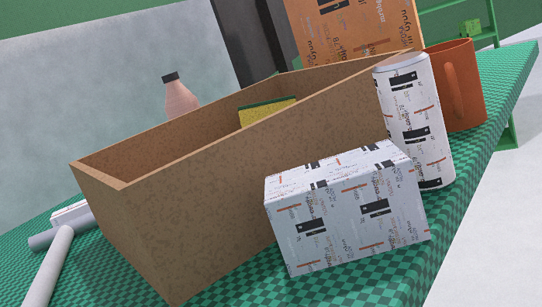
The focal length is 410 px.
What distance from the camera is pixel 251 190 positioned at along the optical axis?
0.40m

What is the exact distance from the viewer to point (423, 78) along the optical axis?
380 millimetres

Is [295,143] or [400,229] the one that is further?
[295,143]

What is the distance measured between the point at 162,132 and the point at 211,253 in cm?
31.4

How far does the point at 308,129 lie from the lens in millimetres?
438

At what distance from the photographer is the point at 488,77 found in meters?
0.73

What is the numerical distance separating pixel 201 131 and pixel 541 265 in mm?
1183

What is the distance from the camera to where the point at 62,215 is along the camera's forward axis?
656 millimetres

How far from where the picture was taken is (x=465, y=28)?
205.6cm

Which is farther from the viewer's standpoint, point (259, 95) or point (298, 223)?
point (259, 95)

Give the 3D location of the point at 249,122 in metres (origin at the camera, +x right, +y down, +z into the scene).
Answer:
(-0.035, -0.049, 0.648)

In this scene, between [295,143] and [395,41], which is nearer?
[295,143]

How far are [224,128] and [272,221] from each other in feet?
1.28

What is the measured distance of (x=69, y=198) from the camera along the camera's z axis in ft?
3.01

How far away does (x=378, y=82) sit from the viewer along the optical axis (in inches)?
15.62

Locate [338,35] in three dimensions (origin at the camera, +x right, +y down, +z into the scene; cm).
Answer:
(12.8, -22.5, 78.5)

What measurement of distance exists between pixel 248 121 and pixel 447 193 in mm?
332
